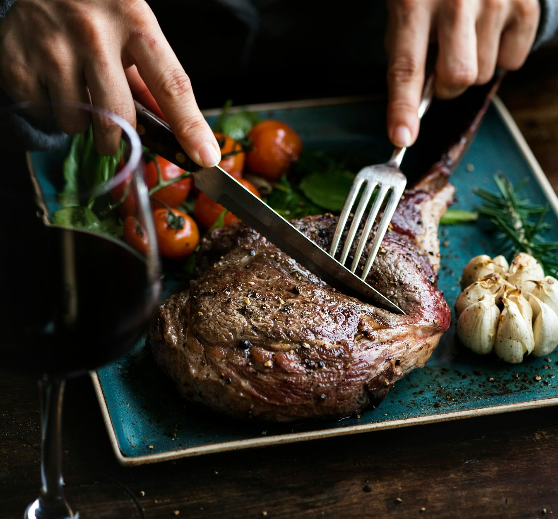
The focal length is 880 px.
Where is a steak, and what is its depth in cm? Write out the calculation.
Position in the image: (304, 317)
Edge pixels: (173, 379), (438, 256)
Span in the image = √((438 - 173)² + (379 - 256)²) = 292 px
Real span ≈ 13.5 cm
Distance from the camera = focal length · real span / span in the image = 880 · 13.5 / 292 = 40.7 cm
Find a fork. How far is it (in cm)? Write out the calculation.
Position in the image: (386, 187)
Edge pixels: (344, 263), (433, 73)
Span in the image = √((433 - 344)² + (263 - 73)²) = 210 px
Real span ≈ 11.0 cm
Distance from the camera = focal length · real span / span in the image = 880 · 11.0 / 210 = 46.1 cm
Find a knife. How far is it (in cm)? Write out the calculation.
Position in the image: (254, 210)
Edge pixels: (136, 119), (404, 313)
Span in the image = √((404 - 136)² + (313 - 119)²) = 331 px
Real span ≈ 16.1 cm
Distance from the camera = focal length · real span / span in the image = 880 · 16.1 / 331 = 42.8 cm
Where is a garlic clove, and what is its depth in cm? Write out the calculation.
Position in the image: (512, 334)
Edge pixels: (511, 300), (514, 363)
Span in the image = √((514 - 511)² + (363 - 300)²) = 63 px
Real span ≈ 3.1 cm
Distance from the camera = focal length · real span / span in the image = 880 · 3.1 / 63 = 43.3 cm
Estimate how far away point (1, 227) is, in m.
0.319
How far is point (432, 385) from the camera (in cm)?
42.7
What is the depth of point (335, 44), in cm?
64.5
